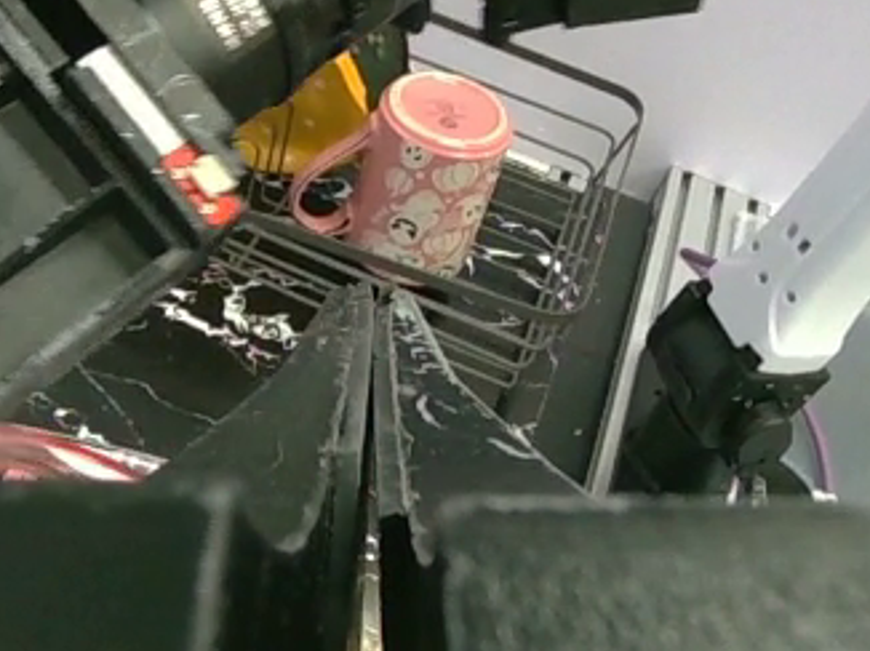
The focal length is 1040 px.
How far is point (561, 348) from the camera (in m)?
0.723
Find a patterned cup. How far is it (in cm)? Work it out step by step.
Pixel: (436, 142)
Endpoints: (368, 252), (436, 72)
Apparent size = √((436 - 368)² + (252 - 72)²) = 192 px
Actual size ≈ 12.7 cm
Depth = focal length × actual size / apparent size = 1040 × 12.7 / 192 = 68.8 cm
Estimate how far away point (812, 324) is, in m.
0.524
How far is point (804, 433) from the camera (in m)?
0.711
